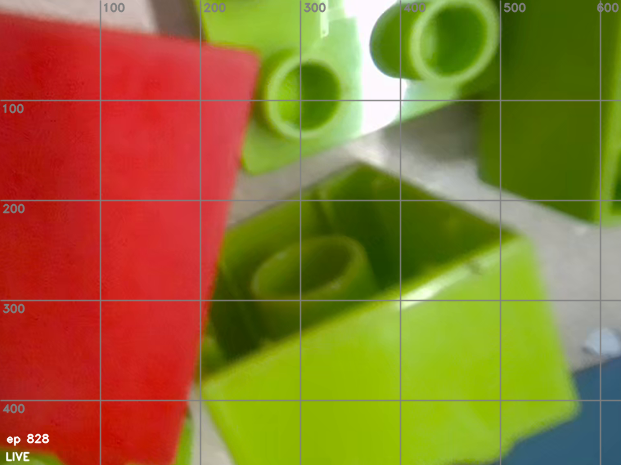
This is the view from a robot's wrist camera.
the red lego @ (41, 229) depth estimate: 42mm
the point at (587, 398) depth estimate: 102mm
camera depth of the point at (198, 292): 49mm
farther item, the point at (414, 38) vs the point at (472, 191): the point at (472, 191)
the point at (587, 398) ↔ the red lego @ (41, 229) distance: 87mm
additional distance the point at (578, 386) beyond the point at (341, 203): 23mm
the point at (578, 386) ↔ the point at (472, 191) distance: 34mm
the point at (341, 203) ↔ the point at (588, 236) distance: 39mm
